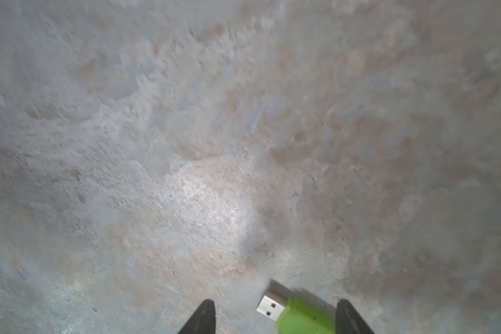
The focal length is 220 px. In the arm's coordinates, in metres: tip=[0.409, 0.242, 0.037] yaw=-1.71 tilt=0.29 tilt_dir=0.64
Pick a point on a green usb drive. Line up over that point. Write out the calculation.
Green usb drive: at (306, 326)
Spot straight below the gripper: (282, 279)
Gap right in the image ≈ 0.013 m
Gap up in the image ≈ -0.017 m
Image right, in the arm's axes = (cos(yaw), sin(yaw)) = (cos(-1.71), sin(-1.71)) = (-0.139, -0.990)
Image up, in the arm's axes = (-sin(yaw), cos(yaw)) = (0.990, -0.139)
Move = gap right × image right + gap up × image up = 0.013 × (-0.139, -0.990) + (-0.017) × (0.990, -0.139) = (-0.019, -0.011) m
New position = tip + move = (0.409, 0.242) + (-0.019, -0.011) = (0.390, 0.231) m
Length of the move = √((-0.019)² + (-0.011)²) = 0.022 m
Lined up before the move (within 0.02 m)? 0.022 ≥ 0.02, so no
